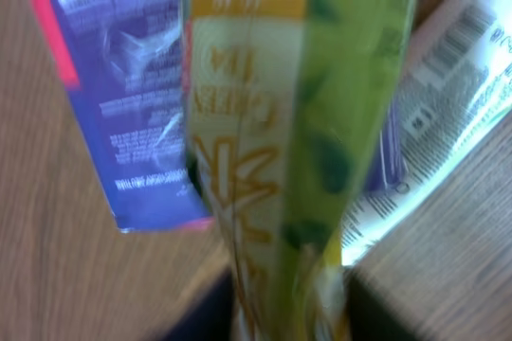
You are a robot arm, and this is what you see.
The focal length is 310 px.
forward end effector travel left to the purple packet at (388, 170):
5.3 centimetres
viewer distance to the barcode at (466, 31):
11.6 centimetres
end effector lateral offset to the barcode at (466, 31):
6.7 centimetres to the right
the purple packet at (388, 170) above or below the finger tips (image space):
Above
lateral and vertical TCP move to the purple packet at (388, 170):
4.4 centimetres to the right and 1.4 centimetres up
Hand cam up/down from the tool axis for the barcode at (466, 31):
Up
